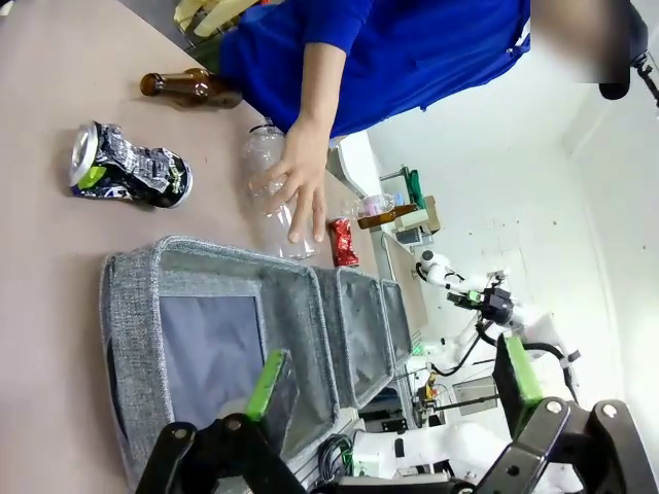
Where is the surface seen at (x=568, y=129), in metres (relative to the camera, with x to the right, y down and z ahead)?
(2.313, -1.199, 2.965)

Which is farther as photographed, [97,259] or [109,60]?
[109,60]

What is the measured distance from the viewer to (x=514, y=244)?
3.35m

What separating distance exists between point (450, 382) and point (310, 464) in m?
2.16

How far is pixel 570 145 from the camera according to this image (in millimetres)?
3052

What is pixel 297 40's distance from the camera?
574mm

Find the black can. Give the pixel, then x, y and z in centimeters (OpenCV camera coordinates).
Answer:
[129,170], at (-17.6, -7.2, 28.9)

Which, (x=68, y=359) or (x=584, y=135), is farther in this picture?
(x=584, y=135)

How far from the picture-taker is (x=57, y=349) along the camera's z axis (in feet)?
0.73

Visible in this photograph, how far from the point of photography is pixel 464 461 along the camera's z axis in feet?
2.70

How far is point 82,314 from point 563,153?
13.413 ft

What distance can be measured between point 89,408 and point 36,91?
0.27 m

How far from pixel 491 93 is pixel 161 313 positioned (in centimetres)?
298.6

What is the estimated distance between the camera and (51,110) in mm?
247

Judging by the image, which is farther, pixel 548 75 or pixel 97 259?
pixel 548 75

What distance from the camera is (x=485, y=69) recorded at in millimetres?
645

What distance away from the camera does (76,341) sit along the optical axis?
240 millimetres

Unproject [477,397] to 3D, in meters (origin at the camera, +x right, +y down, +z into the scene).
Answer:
(1.120, 1.107, 2.552)
